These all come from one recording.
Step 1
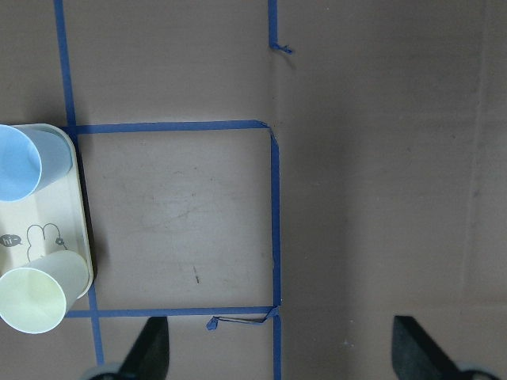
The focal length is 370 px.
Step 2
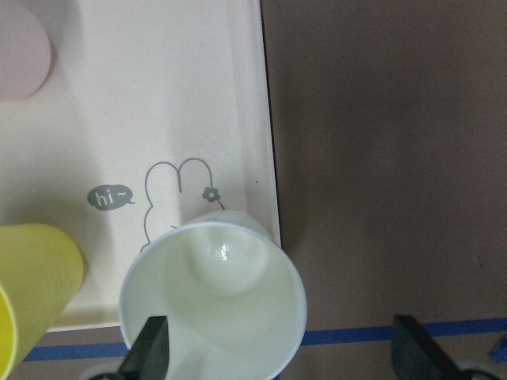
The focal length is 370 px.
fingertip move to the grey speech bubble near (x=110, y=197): left: 10.4cm, up: 4.6cm and forward: 7.3cm
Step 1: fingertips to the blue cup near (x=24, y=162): 40.7cm
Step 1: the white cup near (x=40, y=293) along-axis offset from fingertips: 27.6cm
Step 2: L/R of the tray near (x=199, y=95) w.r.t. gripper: left
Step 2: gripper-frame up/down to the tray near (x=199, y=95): up: 10.8cm
